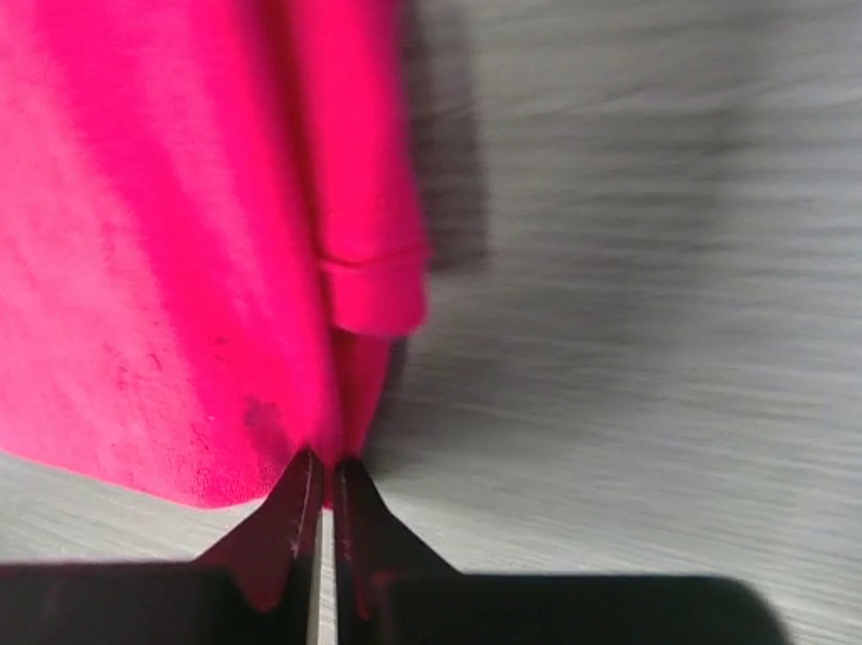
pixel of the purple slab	not in this picture
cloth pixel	[136, 242]
